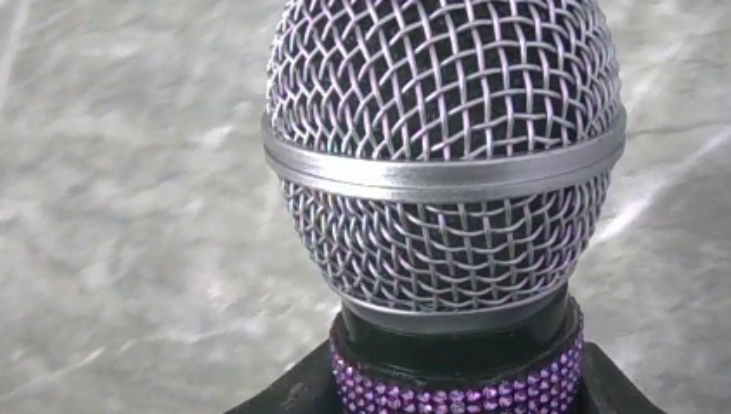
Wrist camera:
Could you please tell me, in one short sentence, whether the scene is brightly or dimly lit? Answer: The scene is brightly lit.
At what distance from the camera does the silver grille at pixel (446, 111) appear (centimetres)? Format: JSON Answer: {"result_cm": 8.9}
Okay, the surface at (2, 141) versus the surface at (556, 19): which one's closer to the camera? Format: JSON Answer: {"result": "surface at (556, 19)"}
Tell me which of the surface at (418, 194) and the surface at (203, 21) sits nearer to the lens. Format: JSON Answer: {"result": "surface at (418, 194)"}
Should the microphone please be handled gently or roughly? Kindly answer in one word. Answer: Gently
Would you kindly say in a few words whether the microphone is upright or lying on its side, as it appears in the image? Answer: Upright, with its head at the top.
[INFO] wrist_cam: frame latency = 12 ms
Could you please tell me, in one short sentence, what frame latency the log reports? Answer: The log reports a frame latency of 12 ms.
